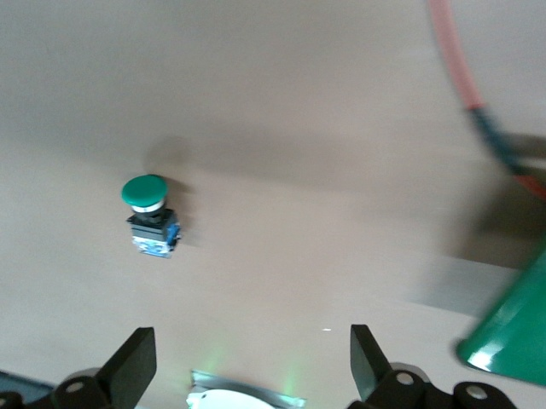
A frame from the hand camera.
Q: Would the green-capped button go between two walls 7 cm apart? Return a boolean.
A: true
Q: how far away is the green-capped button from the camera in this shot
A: 28.5 cm
